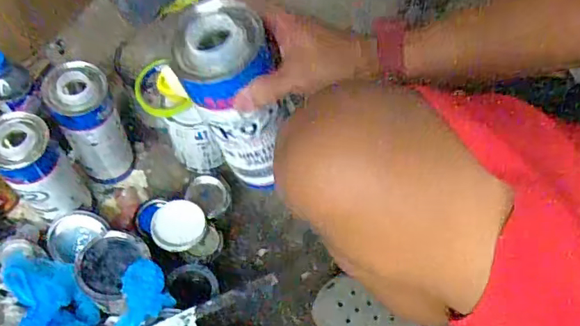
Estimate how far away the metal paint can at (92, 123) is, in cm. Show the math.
Opposite edges: (59, 64), (125, 179)
Real size: about 19.4 cm
Size in the image = sqrt((125 - 59)^2 + (179 - 64)^2) = 133 px
Focal length: about 520 px
Distance from the camera = focal length * real size / size in the image = 520 * 19.4 / 133 = 75.8 cm
